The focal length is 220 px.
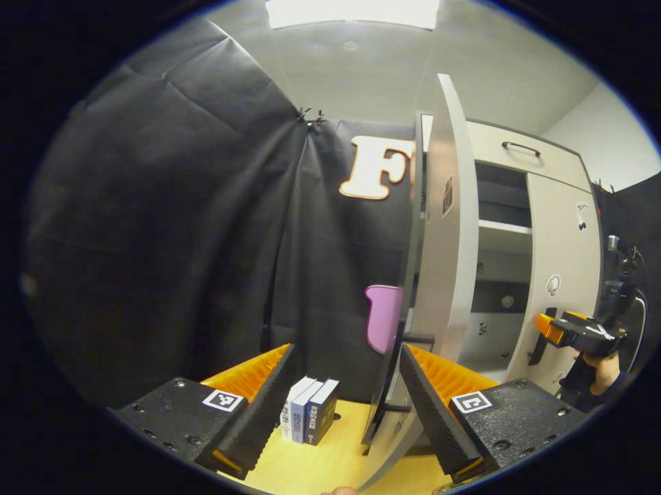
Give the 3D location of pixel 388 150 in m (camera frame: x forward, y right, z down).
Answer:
(0.716, 0.205, -0.406)

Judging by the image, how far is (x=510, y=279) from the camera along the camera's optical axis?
514 millimetres

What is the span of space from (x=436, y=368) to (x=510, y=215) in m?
0.72

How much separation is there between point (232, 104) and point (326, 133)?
493 millimetres

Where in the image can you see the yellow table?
[297, 468]

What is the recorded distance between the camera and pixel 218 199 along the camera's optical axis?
43.3cm

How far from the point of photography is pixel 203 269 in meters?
0.43

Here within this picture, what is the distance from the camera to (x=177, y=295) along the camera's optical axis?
37.2 cm

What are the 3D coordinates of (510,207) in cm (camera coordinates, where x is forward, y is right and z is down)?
(54.3, 59.7, -16.0)

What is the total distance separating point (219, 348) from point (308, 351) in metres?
0.32

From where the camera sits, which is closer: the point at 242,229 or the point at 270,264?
the point at 242,229

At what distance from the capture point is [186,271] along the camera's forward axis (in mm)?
388

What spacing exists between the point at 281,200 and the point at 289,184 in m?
0.08

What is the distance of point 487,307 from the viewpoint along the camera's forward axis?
1.721 feet

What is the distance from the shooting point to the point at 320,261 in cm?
70.5

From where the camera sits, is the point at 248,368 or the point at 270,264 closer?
the point at 248,368

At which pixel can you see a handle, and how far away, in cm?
(520, 147), 32.4 cm

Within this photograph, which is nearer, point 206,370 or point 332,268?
point 206,370

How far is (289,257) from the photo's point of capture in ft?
2.23
